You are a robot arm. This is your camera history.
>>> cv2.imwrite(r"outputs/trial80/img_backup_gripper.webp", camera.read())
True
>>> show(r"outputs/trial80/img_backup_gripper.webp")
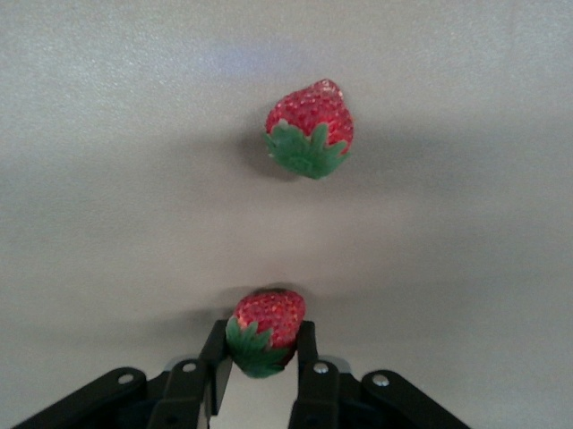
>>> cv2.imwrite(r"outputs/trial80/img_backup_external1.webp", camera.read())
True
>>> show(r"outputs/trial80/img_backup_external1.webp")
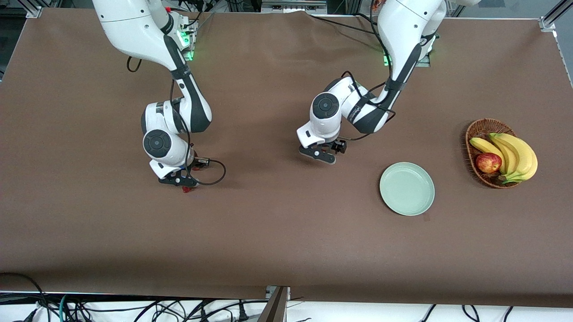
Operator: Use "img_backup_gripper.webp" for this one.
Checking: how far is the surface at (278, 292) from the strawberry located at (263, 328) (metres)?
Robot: approximately 0.023 m
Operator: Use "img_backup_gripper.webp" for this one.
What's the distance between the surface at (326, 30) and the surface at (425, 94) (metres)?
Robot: approximately 0.048 m
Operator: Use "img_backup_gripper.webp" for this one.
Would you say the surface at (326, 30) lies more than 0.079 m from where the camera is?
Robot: yes
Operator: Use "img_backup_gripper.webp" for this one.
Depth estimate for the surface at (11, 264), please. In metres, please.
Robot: approximately 0.150 m
